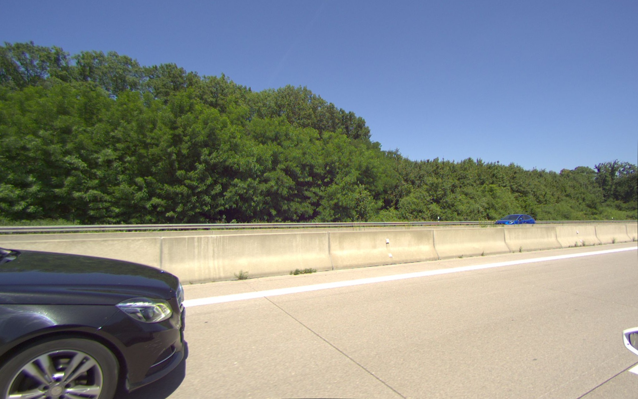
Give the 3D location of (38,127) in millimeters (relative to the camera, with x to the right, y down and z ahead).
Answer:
(-19301, -4875, 22306)

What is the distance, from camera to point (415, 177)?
170 ft

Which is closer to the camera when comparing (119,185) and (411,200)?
(119,185)

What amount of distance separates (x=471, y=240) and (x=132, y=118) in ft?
82.8

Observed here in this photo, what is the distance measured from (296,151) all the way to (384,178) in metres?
17.4

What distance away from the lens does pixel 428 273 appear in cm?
710

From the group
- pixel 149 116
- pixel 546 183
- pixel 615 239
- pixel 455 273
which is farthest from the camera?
pixel 546 183

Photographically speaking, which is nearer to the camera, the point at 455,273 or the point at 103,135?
the point at 455,273

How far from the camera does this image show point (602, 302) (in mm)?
5163

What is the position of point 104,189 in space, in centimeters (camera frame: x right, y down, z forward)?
(-1604, -91, 2414)

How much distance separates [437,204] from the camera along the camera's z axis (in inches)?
1713

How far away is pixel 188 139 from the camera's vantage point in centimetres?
2469

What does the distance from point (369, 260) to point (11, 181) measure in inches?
1026

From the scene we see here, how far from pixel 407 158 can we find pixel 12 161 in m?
65.0

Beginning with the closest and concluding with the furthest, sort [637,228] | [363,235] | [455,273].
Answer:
[455,273]
[363,235]
[637,228]

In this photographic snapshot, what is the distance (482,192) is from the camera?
5094 centimetres

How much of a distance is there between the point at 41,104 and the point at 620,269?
30.7m

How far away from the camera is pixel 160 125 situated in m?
25.3

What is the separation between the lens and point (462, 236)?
1008cm

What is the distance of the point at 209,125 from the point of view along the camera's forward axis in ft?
85.8

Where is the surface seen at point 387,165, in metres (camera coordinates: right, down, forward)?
(9.77, -5.14, 48.53)

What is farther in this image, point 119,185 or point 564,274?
point 119,185

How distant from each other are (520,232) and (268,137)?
28.8 m
